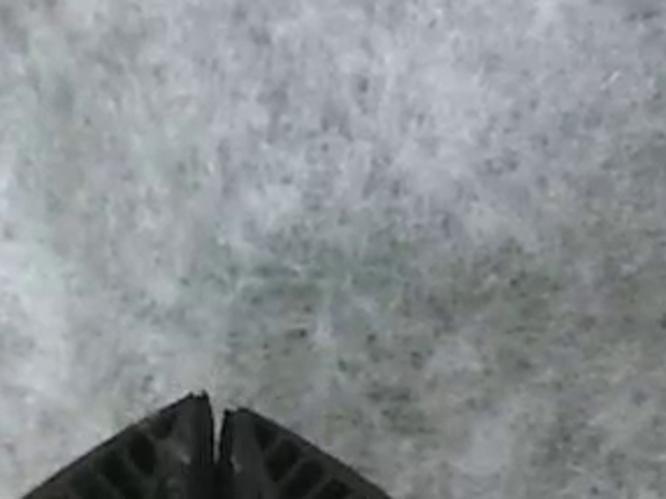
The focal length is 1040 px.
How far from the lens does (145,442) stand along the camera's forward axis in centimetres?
11.2

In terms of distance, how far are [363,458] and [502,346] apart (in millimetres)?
22

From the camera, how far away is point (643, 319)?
0.129 m

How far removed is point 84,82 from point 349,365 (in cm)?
4.5

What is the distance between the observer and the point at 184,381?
0.409 feet

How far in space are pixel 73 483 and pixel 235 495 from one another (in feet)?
0.056

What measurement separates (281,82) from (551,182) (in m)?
0.034

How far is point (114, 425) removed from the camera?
0.410ft

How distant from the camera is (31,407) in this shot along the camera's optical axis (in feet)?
0.406

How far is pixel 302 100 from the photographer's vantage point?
119 millimetres

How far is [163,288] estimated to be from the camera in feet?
0.400

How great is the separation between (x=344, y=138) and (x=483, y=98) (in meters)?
0.017

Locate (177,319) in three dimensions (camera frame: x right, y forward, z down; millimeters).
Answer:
(-18, 123, 8)

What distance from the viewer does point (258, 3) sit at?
0.116 meters

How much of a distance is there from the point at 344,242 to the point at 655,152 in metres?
0.038

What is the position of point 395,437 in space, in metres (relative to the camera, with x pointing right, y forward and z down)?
(0.008, 0.129, 0.023)

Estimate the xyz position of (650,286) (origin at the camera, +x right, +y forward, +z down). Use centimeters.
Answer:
(3.8, 12.8, 0.5)

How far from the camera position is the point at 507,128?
0.402 feet
